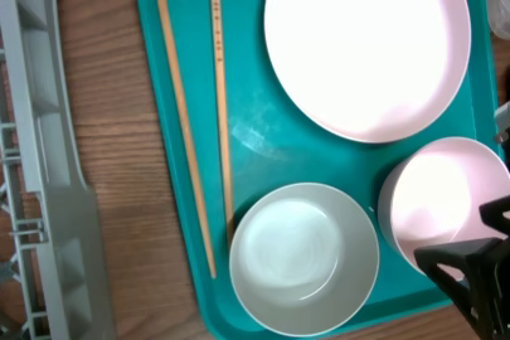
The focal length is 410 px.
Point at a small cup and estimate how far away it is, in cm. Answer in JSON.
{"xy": [451, 178], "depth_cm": 37.9}
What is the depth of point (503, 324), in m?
0.206
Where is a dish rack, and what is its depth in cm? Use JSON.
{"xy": [18, 124], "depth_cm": 22.2}
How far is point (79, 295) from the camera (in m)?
0.272
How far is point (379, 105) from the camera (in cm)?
36.3
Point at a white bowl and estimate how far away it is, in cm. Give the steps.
Pixel: (304, 256)
Opposite edges: (304, 183), (304, 335)
Size in the image = 335 - 183 = 152 px
True size ≈ 12.2 cm
Depth = focal length · true size / size in the image = 410 · 12.2 / 152 = 32.9 cm
